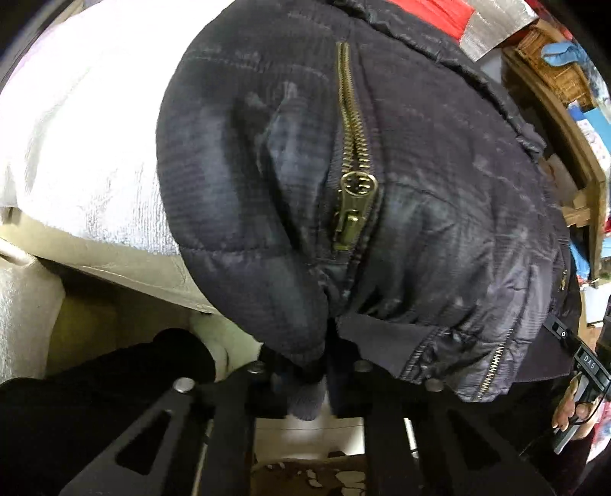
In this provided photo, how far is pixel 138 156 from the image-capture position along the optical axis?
76 millimetres

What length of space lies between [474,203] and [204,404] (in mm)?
154

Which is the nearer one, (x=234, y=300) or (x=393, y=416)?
(x=393, y=416)

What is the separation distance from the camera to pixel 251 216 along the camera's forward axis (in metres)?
0.07

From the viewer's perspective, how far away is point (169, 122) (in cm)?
6.3

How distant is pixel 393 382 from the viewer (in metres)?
0.07

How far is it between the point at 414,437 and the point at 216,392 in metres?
0.07

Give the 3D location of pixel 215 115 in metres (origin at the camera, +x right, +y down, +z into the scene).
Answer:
(-0.030, -0.050, 0.064)

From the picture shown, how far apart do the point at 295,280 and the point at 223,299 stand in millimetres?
25

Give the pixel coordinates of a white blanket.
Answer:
(76,126)

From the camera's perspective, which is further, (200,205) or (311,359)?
(311,359)

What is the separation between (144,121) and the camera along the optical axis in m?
0.07

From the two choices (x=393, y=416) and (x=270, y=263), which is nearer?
(x=393, y=416)

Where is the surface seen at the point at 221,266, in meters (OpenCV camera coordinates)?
(-0.026, 0.001, 0.070)

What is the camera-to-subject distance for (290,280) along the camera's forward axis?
0.08m

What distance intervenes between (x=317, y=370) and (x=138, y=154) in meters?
0.12

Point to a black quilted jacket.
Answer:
[438,160]

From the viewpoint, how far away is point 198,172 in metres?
0.06

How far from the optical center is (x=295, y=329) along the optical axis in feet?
0.26
